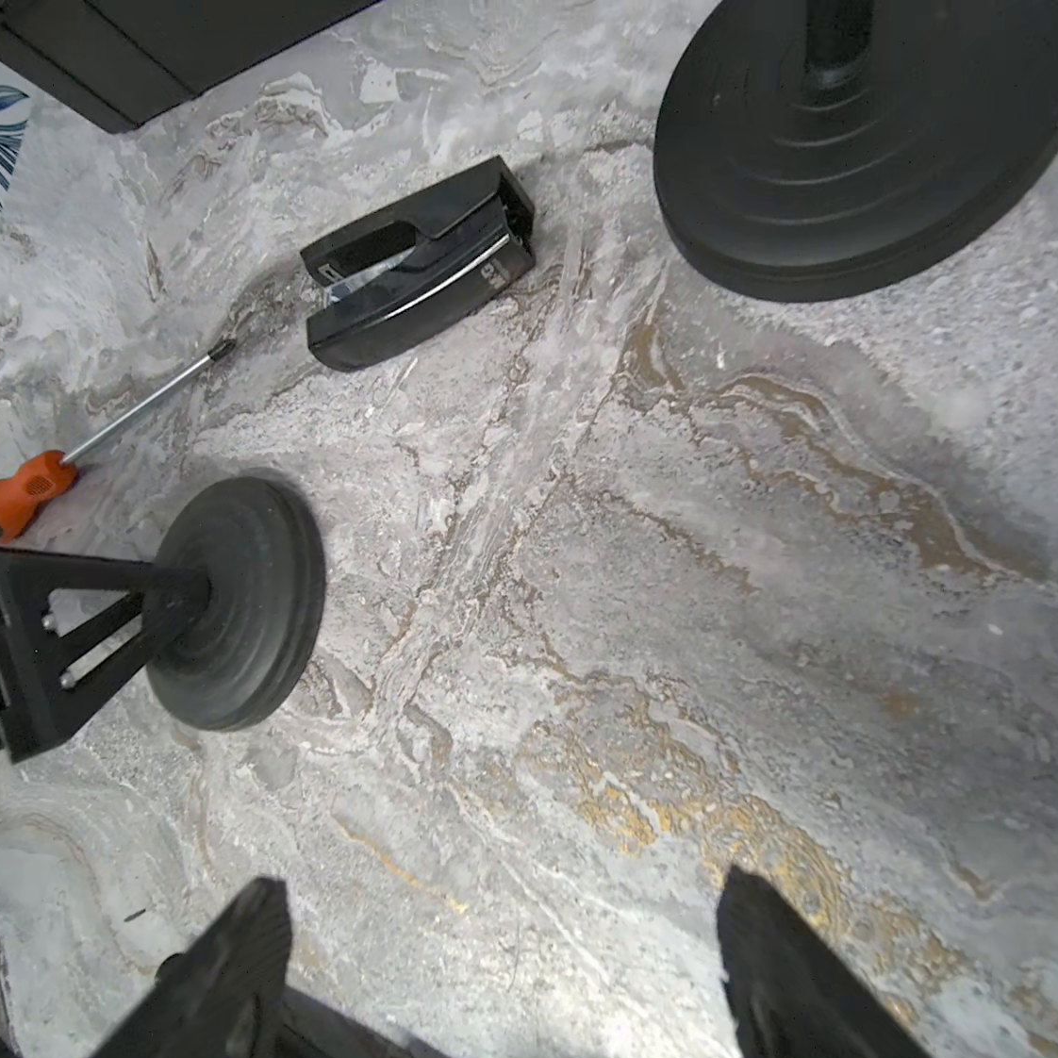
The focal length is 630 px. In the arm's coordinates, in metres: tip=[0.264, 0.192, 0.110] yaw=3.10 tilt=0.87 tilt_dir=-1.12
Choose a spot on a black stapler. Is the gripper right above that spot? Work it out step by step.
Black stapler: at (428, 256)
Spot straight below the gripper: (687, 835)
Gap right in the picture ≈ -0.079 m
Gap up in the picture ≈ 0.190 m
Picture right, in the arm's axes = (cos(yaw), sin(yaw)) = (cos(3.10), sin(3.10)) = (-0.999, 0.042)
Picture up, in the arm's axes = (-sin(yaw), cos(yaw)) = (-0.042, -0.999)
Move = gap right · picture right + gap up · picture up = -0.079 · (-0.999, 0.042) + 0.190 · (-0.042, -0.999) = (0.071, -0.193) m
New position = tip + move = (0.264, 0.192) + (0.071, -0.193) = (0.335, -0.001) m
Length of the move = √(0.071² + (-0.193)²) = 0.206 m
Lined up (within 0.02 m)? 0.206 ≥ 0.02, so no
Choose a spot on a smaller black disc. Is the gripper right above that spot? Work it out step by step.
Smaller black disc: at (227, 669)
Spot straight below the gripper: (687, 835)
Gap right in the picture ≈ -0.188 m
Gap up in the picture ≈ 0.050 m
Picture right, in the arm's axes = (cos(yaw), sin(yaw)) = (cos(3.10), sin(3.10)) = (-0.999, 0.042)
Picture up, in the arm's axes = (-sin(yaw), cos(yaw)) = (-0.042, -0.999)
Move = gap right · picture right + gap up · picture up = -0.188 · (-0.999, 0.042) + 0.050 · (-0.042, -0.999) = (0.186, -0.058) m
New position = tip + move = (0.264, 0.192) + (0.186, -0.058) = (0.450, 0.134) m
Length of the move = √(0.186² + (-0.058)²) = 0.195 m
Lined up (within 0.02 m)? 0.195 ≥ 0.02, so no
